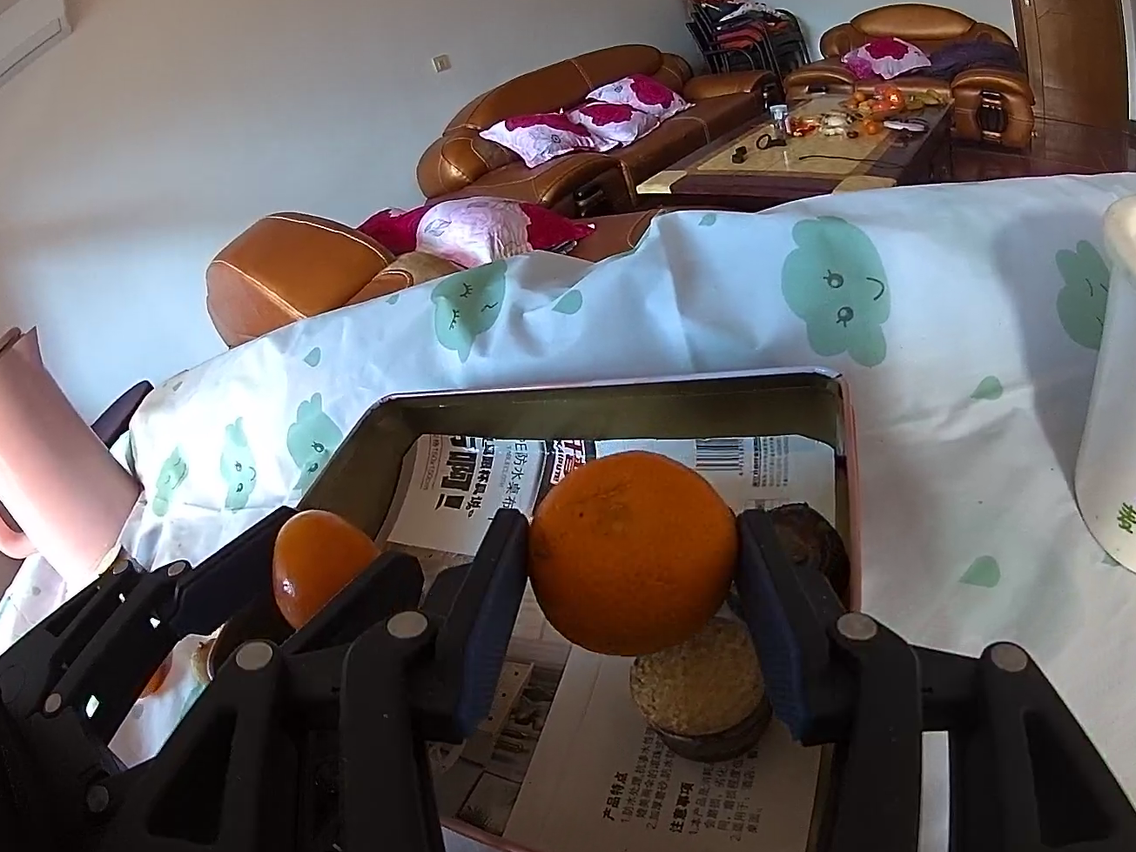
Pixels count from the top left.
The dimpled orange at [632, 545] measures 4.3 cm across.
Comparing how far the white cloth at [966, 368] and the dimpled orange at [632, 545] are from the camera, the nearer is the dimpled orange.
